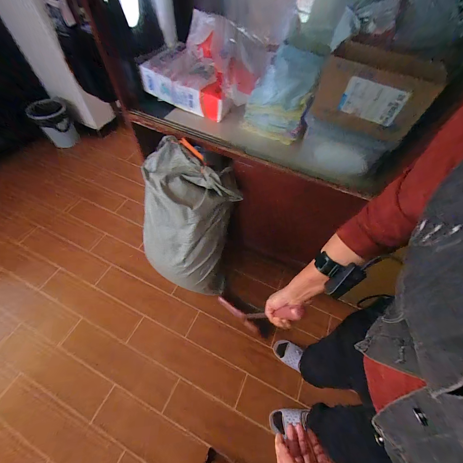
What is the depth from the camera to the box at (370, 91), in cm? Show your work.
Edge pixels: (322, 68), (434, 101)
Physical span parallel to the image plane ≈ 29.1 cm
Apparent span = √((434 - 322)² + (101 - 68)²) = 117 px
Focal length ≈ 210 px
Distance from the camera = focal length · physical span / apparent span = 210 · 29.1 / 117 = 52.2 cm
